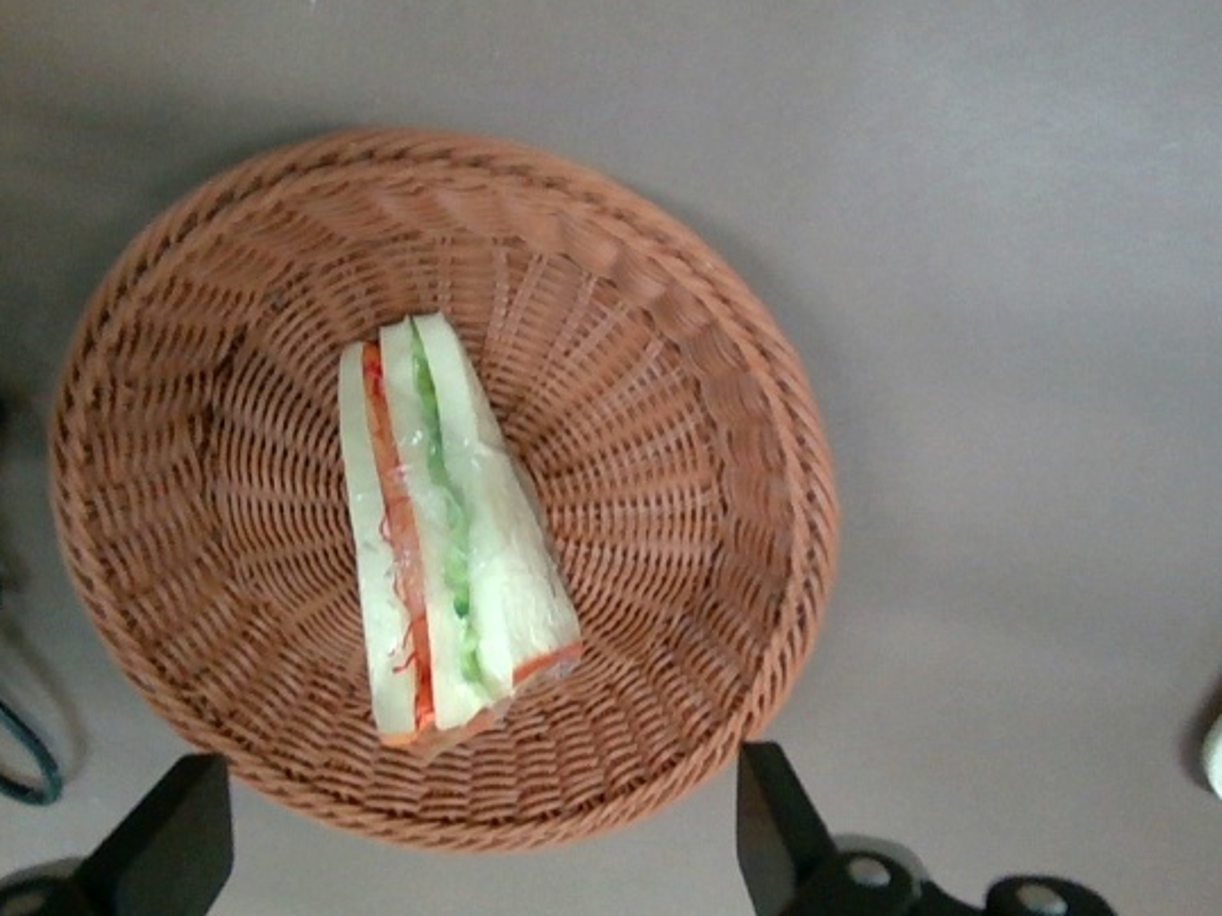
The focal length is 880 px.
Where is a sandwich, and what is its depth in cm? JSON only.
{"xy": [445, 545], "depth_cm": 28.1}
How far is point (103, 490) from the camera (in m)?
0.333
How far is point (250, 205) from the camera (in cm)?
28.1
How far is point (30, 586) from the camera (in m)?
0.405
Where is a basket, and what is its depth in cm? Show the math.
Location: (658, 397)
Opposite edges: (69, 362), (817, 620)
Span in pixels = sqrt((817 - 69)**2 + (620 - 362)**2) = 791 px
Actual span ~ 28.4 cm
Distance = focal length * actual span / span in pixels = 880 * 28.4 / 791 = 31.6 cm
